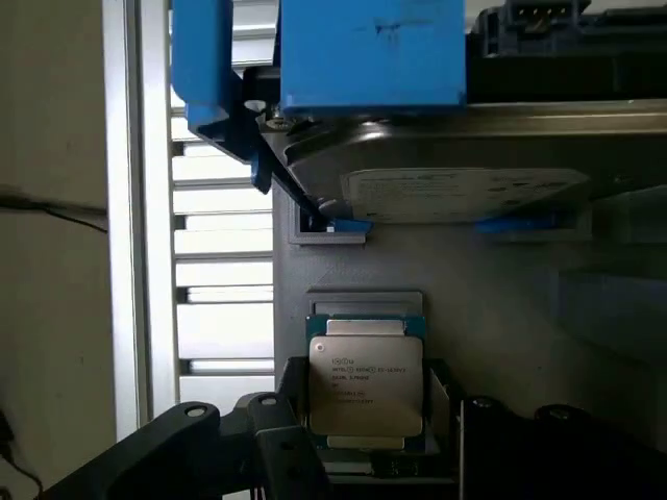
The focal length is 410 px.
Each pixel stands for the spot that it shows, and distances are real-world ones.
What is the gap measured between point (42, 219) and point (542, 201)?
4.365 ft

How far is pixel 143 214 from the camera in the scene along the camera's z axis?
22.6cm

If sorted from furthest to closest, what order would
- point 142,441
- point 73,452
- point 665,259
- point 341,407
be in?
point 73,452 > point 665,259 > point 341,407 > point 142,441

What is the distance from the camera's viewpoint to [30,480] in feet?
3.726

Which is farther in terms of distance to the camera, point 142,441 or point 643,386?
point 643,386

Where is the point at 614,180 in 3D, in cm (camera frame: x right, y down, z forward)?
(6.9, -1.8, 10.0)

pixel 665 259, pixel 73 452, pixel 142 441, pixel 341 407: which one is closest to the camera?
pixel 142 441

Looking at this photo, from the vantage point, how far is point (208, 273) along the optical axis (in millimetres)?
221

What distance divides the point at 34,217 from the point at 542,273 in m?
1.324

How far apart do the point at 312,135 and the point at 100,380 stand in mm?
1274

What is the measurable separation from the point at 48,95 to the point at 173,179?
121.7 cm

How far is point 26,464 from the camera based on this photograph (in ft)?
3.729

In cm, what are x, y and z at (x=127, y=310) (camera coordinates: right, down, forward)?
(-11.1, 3.0, 22.1)

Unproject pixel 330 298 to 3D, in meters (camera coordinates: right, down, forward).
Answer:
(-0.001, 0.021, 0.200)

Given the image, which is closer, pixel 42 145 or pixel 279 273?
pixel 279 273

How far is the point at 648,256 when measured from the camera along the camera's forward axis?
0.198 meters

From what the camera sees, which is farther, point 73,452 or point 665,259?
point 73,452

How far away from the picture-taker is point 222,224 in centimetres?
22.1

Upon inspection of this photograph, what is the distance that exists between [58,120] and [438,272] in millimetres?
1284

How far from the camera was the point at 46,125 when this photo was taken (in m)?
1.128

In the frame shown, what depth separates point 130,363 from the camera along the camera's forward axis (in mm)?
221

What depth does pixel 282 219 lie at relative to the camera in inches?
8.41
